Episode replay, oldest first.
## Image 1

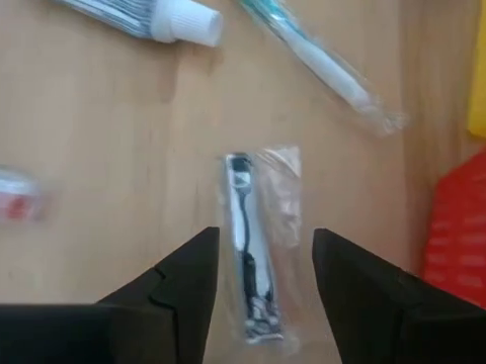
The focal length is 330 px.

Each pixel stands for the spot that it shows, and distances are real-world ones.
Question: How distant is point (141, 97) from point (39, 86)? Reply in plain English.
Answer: About 4.7 centimeters, straight-line.

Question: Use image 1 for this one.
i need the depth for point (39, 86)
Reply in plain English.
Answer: Roughly 15.0 centimeters.

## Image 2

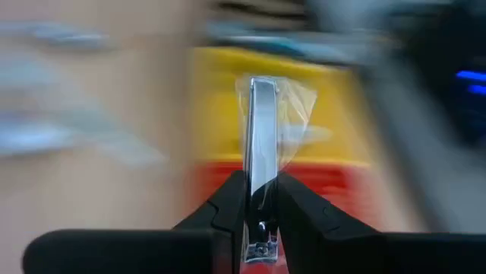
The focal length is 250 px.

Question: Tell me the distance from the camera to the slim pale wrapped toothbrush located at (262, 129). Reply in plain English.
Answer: Somewhere near 11.0 centimeters.

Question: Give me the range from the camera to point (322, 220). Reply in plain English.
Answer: It's 6.5 centimeters away.

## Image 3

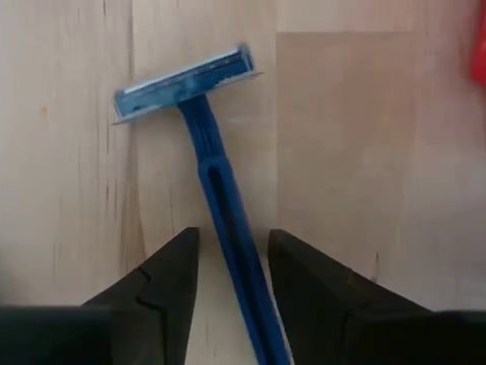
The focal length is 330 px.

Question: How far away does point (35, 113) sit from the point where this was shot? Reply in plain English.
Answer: Roughly 9.6 centimeters from the viewpoint.

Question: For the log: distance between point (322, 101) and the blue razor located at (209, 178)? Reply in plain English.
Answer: Roughly 4.4 centimeters in a straight line.

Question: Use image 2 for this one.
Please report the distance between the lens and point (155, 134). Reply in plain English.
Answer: Roughly 23.9 centimeters.

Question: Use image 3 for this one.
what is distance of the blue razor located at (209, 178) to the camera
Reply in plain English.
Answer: It's 10.1 centimeters away.

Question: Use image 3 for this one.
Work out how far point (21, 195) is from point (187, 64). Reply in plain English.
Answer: They're about 6.7 centimeters apart.

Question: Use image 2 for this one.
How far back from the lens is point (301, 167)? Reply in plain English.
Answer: Estimated at 22.2 centimeters.

